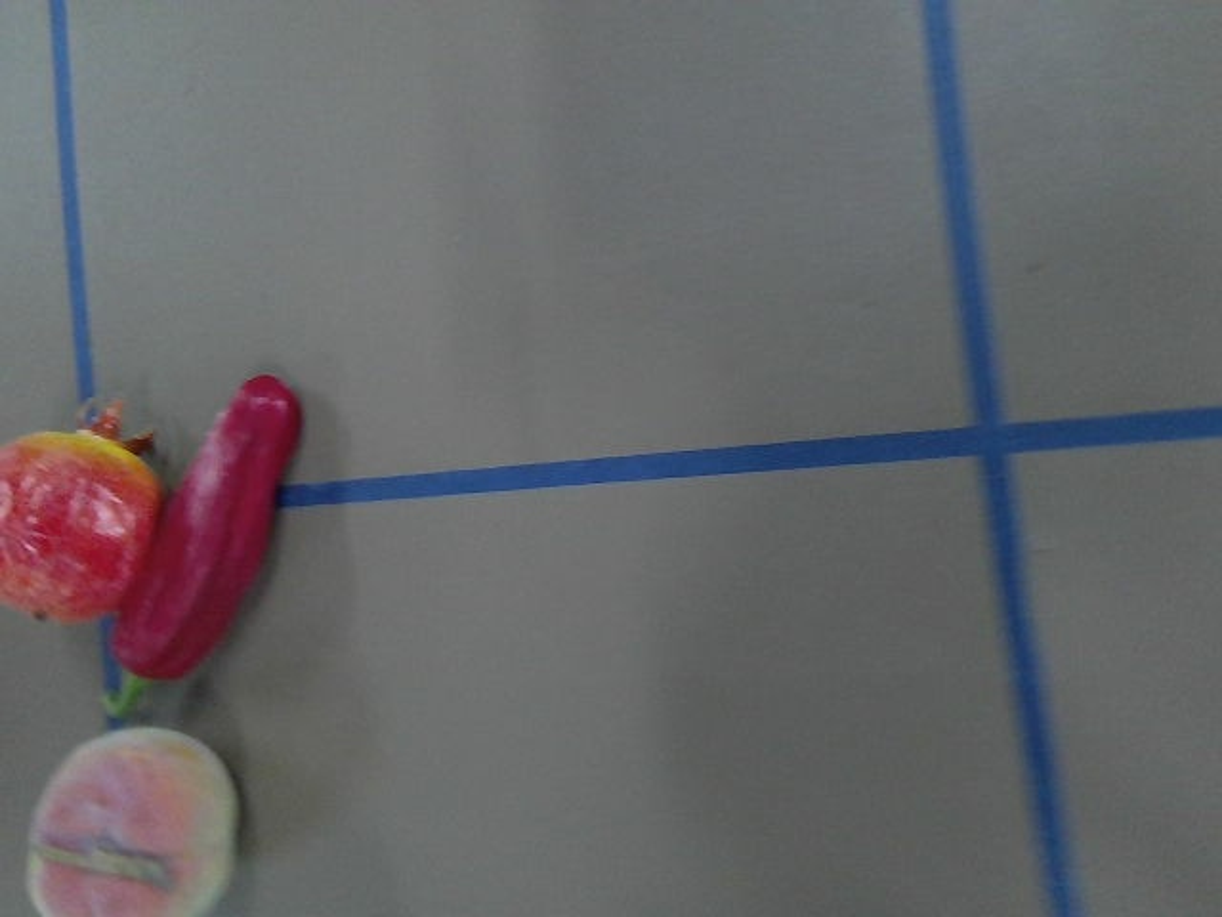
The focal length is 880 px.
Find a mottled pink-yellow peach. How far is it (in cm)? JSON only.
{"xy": [134, 830], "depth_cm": 35.4}
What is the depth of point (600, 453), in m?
0.344
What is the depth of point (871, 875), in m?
0.312
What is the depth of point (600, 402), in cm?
34.4
